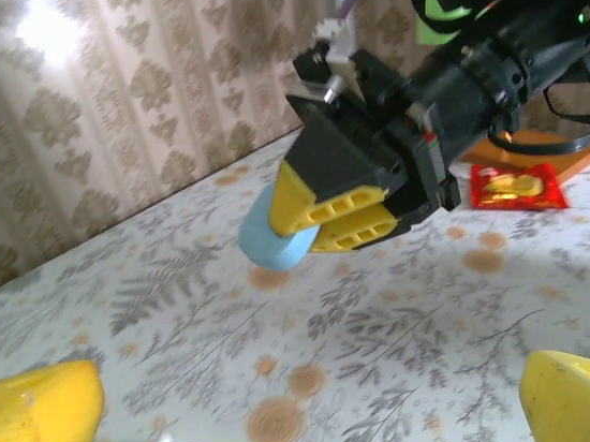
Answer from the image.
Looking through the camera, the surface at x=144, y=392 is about 0.34 metres away.
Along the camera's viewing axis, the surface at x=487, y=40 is 0.22 metres out.
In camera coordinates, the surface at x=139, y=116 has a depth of 0.60 metres.
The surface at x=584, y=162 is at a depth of 0.54 metres.
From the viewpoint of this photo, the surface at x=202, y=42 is 0.65 metres away.
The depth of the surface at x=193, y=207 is 0.61 metres.
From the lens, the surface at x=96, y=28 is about 0.53 metres away.
